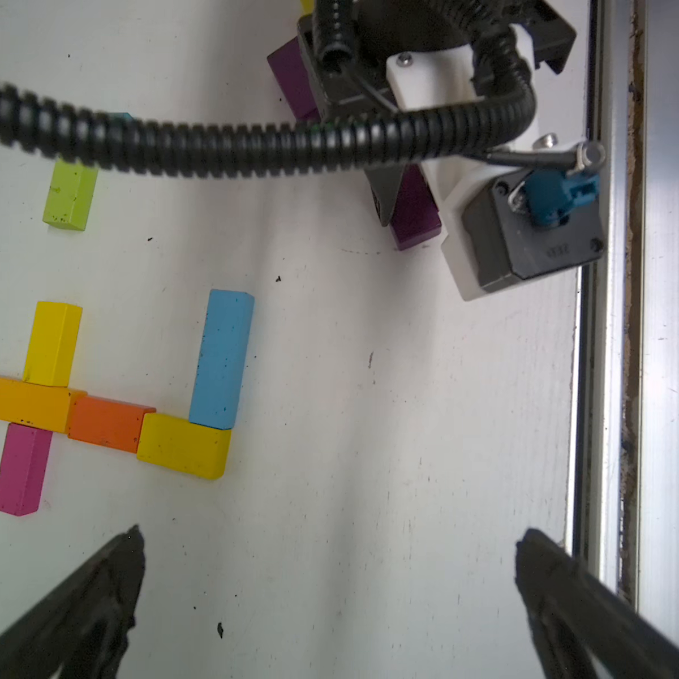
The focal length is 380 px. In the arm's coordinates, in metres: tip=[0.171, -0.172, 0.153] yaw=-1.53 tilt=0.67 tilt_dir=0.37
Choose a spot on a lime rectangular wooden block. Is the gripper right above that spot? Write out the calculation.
Lime rectangular wooden block: at (69, 194)
Going straight down, the gripper lands at: (389, 460)
Gap right in the image ≈ -0.247 m
Gap up in the image ≈ 0.188 m
Image right, in the arm's axes = (cos(yaw), sin(yaw)) = (cos(-1.53), sin(-1.53)) = (0.041, -0.999)
Image up, in the arm's axes = (-sin(yaw), cos(yaw)) = (0.999, 0.041)
Move = gap right * image right + gap up * image up = -0.247 * (0.041, -0.999) + 0.188 * (0.999, 0.041) = (0.178, 0.254) m
Target = tip + move = (0.171, -0.172) + (0.178, 0.254) = (0.349, 0.082) m
Length of the move = sqrt(0.178^2 + 0.254^2) = 0.310 m
Lined up (within 0.02 m)? 0.310 >= 0.02, so no
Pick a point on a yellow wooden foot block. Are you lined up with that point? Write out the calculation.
Yellow wooden foot block: at (184, 445)
Going straight down, the gripper lands at: (389, 460)
Gap right in the image ≈ -0.133 m
Gap up in the image ≈ 0.007 m
Image right, in the arm's axes = (cos(yaw), sin(yaw)) = (cos(-1.53), sin(-1.53)) = (0.041, -0.999)
Image up, in the arm's axes = (-sin(yaw), cos(yaw)) = (0.999, 0.041)
Move = gap right * image right + gap up * image up = -0.133 * (0.041, -0.999) + 0.007 * (0.999, 0.041) = (0.002, 0.133) m
Target = tip + move = (0.171, -0.172) + (0.002, 0.133) = (0.173, -0.039) m
Length of the move = sqrt(0.002^2 + 0.133^2) = 0.133 m
Lined up (within 0.02 m)? 0.133 >= 0.02, so no
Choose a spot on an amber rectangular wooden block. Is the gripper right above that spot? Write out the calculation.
Amber rectangular wooden block: at (24, 402)
Going straight down, the gripper lands at: (389, 460)
Gap right in the image ≈ -0.272 m
Gap up in the image ≈ 0.034 m
Image right, in the arm's axes = (cos(yaw), sin(yaw)) = (cos(-1.53), sin(-1.53)) = (0.041, -0.999)
Image up, in the arm's axes = (-sin(yaw), cos(yaw)) = (0.999, 0.041)
Move = gap right * image right + gap up * image up = -0.272 * (0.041, -0.999) + 0.034 * (0.999, 0.041) = (0.023, 0.273) m
Target = tip + move = (0.171, -0.172) + (0.023, 0.273) = (0.194, 0.101) m
Length of the move = sqrt(0.023^2 + 0.273^2) = 0.274 m
Lined up (within 0.02 m)? 0.274 >= 0.02, so no
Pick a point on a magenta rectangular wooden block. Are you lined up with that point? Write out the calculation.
Magenta rectangular wooden block: at (22, 467)
Going straight down, the gripper lands at: (389, 460)
Gap right in the image ≈ -0.269 m
Gap up in the image ≈ -0.010 m
Image right, in the arm's axes = (cos(yaw), sin(yaw)) = (cos(-1.53), sin(-1.53)) = (0.041, -0.999)
Image up, in the arm's axes = (-sin(yaw), cos(yaw)) = (0.999, 0.041)
Move = gap right * image right + gap up * image up = -0.269 * (0.041, -0.999) + (-0.010) * (0.999, 0.041) = (-0.021, 0.268) m
Target = tip + move = (0.171, -0.172) + (-0.021, 0.268) = (0.150, 0.096) m
Length of the move = sqrt((-0.021)^2 + 0.268^2) = 0.269 m
Lined up (within 0.02 m)? 0.269 >= 0.02, so no
